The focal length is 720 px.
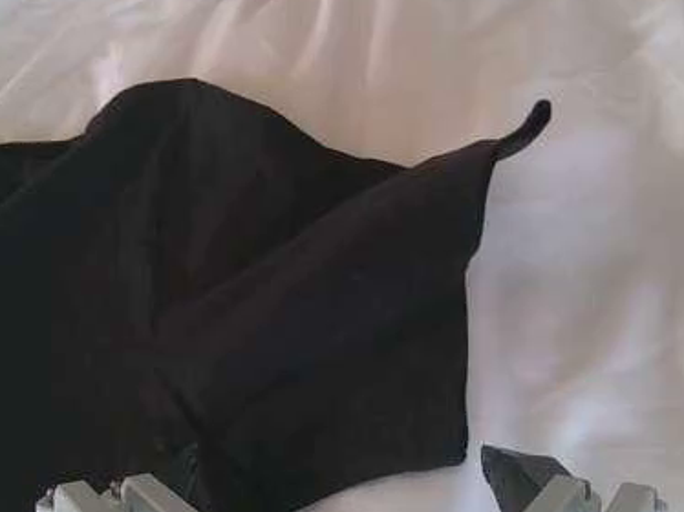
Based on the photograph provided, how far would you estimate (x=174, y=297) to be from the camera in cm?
31.0

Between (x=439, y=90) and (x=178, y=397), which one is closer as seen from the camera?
(x=178, y=397)

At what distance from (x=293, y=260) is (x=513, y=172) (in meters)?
0.098

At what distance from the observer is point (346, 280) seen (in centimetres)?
27.8

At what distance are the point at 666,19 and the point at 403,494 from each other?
0.805 ft

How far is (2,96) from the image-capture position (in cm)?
46.0

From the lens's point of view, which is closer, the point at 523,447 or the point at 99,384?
the point at 523,447

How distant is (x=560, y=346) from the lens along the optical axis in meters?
0.251

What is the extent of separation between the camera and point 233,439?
0.862 ft

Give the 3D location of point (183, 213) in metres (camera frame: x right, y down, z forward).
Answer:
(-0.074, -0.020, 0.335)

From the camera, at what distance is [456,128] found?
1.065 ft

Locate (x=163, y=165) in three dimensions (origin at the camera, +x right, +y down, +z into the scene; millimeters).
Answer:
(-88, -44, 352)

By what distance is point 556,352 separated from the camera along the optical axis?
250 mm

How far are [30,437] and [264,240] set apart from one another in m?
0.130

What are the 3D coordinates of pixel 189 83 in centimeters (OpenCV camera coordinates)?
(-7.8, -8.8, 36.8)

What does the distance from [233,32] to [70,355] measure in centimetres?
20.4

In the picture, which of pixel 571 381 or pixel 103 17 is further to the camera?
pixel 103 17

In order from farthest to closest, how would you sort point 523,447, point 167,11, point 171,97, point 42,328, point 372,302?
point 167,11, point 171,97, point 42,328, point 372,302, point 523,447

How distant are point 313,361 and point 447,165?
9.5 centimetres

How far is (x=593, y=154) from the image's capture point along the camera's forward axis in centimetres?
29.7

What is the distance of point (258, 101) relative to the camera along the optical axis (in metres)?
0.362

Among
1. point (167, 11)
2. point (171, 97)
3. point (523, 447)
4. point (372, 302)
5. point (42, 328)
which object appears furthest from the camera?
point (167, 11)

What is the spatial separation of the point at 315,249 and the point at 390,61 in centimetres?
11.9
